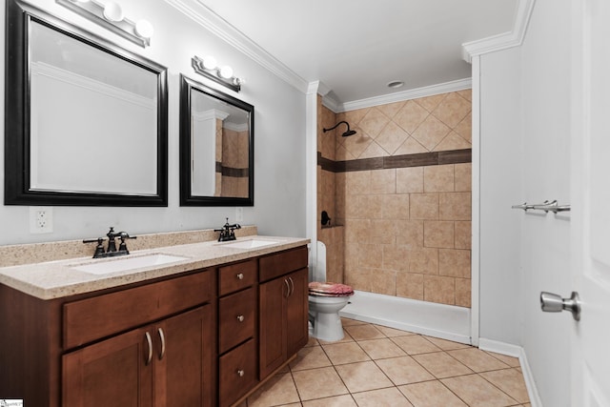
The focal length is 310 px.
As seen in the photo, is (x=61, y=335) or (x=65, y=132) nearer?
(x=61, y=335)

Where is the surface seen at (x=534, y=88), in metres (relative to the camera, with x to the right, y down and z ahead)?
(1.37, -0.69, 1.85)

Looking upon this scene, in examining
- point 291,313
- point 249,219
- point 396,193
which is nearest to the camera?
point 291,313

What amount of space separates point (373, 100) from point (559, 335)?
3.00 meters

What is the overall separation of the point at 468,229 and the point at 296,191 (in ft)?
5.94

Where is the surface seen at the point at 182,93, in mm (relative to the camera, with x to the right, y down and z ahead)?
(-762, -682, 1926)

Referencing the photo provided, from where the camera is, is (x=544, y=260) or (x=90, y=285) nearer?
(x=90, y=285)

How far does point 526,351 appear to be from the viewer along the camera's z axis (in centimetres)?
208

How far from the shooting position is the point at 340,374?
209 centimetres

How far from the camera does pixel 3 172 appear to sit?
1214 millimetres

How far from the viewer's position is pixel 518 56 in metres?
2.34

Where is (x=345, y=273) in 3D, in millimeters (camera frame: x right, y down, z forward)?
(509, 875, 3891)

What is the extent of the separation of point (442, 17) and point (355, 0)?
2.13 feet

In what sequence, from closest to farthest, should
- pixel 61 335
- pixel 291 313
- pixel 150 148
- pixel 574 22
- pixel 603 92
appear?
pixel 603 92 < pixel 574 22 < pixel 61 335 < pixel 150 148 < pixel 291 313

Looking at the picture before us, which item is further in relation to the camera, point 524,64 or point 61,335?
point 524,64

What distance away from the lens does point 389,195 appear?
363cm

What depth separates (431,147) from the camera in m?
3.38

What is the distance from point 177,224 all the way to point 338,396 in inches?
55.7

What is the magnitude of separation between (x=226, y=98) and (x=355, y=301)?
8.25ft

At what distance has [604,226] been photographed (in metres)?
0.52

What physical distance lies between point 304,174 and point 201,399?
2.23 meters

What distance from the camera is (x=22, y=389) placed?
1.02 meters

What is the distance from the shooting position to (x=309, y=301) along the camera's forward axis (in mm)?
2635
